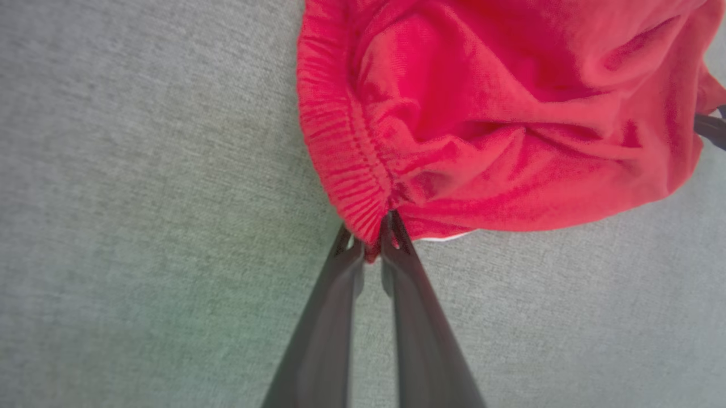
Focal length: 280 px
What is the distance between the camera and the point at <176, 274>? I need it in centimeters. 9.1 cm
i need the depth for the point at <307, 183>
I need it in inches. 3.9 in
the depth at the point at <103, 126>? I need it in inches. 3.2 in
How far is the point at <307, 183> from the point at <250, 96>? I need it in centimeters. 3.4 cm
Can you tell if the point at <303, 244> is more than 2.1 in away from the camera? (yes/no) Yes
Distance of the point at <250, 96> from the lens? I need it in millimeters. 91 mm
